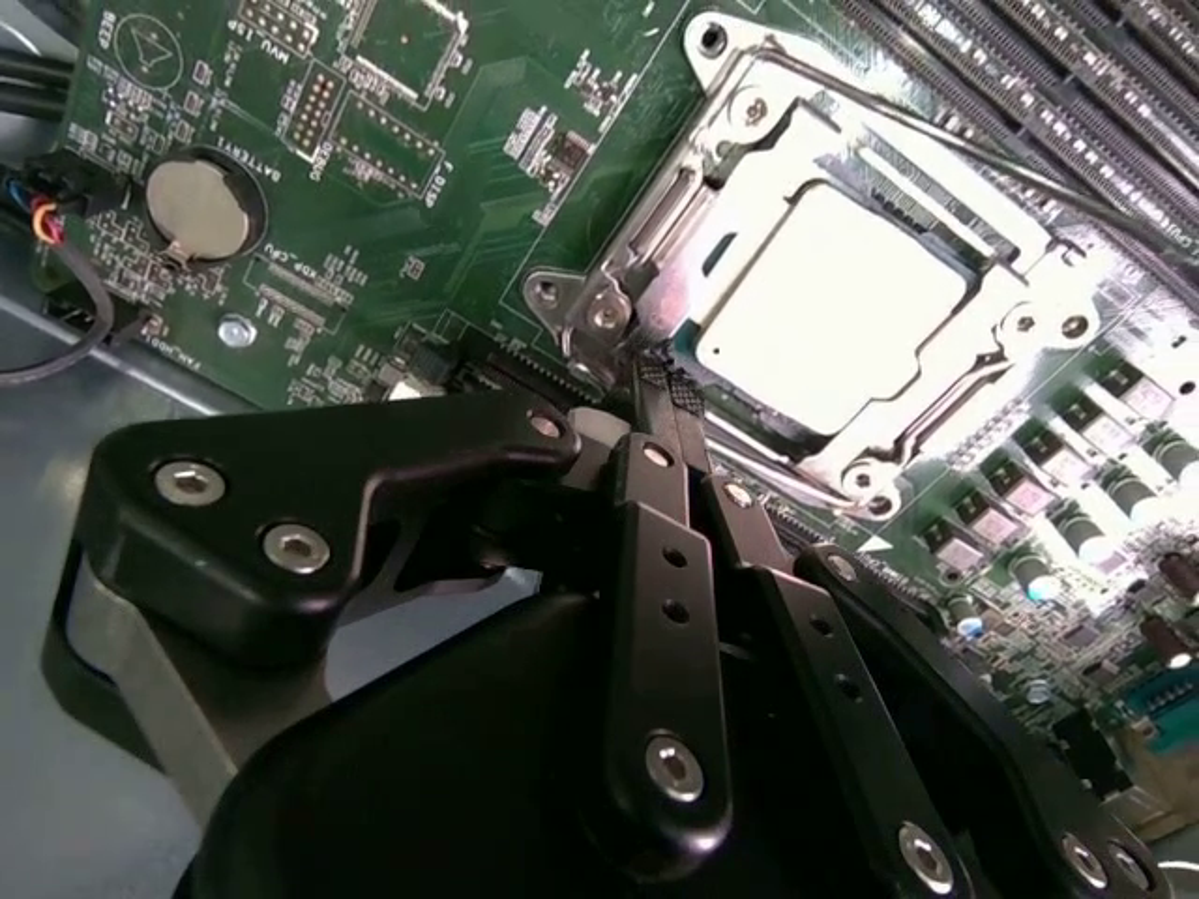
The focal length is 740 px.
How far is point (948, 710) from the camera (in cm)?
9.4
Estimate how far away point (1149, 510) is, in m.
0.165
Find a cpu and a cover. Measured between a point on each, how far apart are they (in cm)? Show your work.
Cpu: pixel (834, 289), depth: about 14.3 cm
Cover: pixel (1003, 253), depth: about 14.5 cm
Gap in the image plane: about 3.5 cm
Depth gap = 14.5 - 14.3 = 0.2 cm
Straight-line distance = sqrt(gap in the image plane^2 + depth gap^2) = sqrt(3.5^2 + 0.2^2) = 3.5 cm
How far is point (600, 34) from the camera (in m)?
0.130
